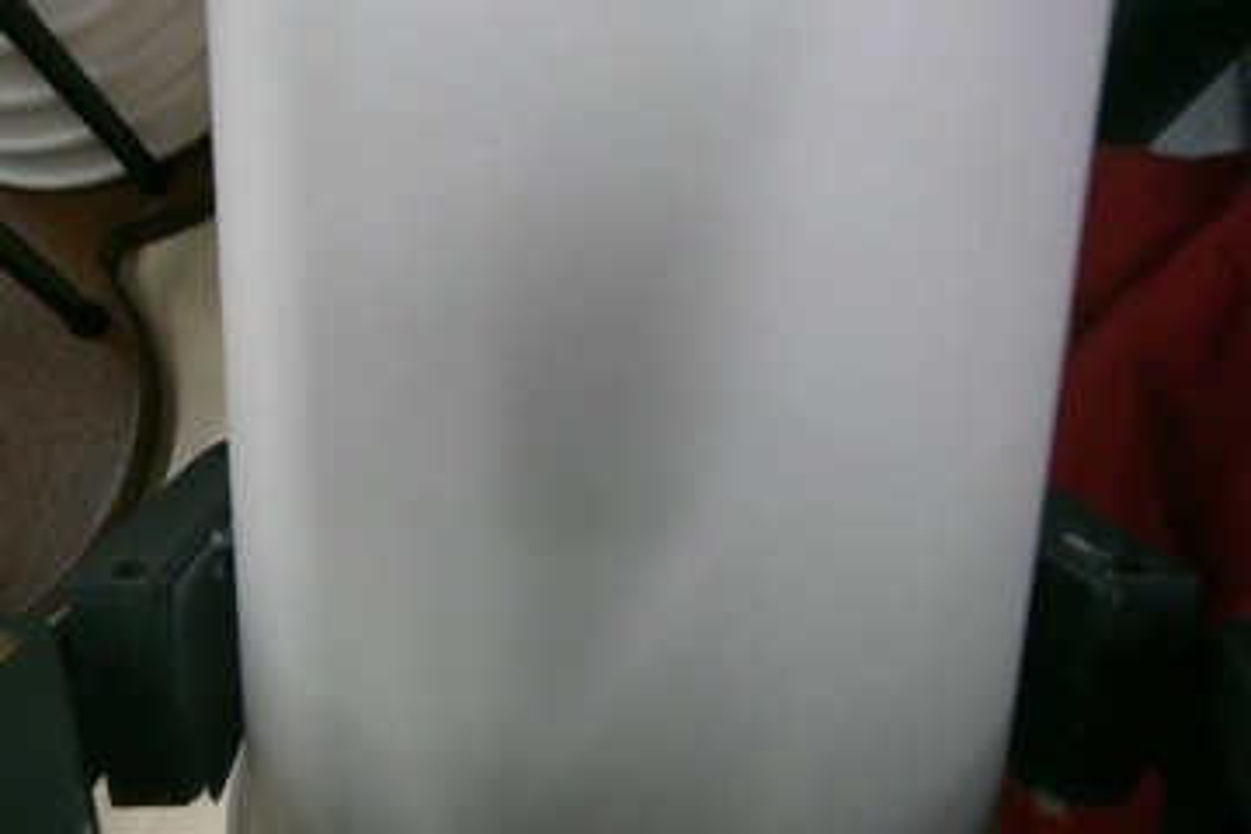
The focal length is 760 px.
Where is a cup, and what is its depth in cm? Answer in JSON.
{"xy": [644, 418], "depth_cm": 5.2}
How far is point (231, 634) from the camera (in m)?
0.07
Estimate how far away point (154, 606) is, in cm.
6.3
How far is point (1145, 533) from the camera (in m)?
0.19
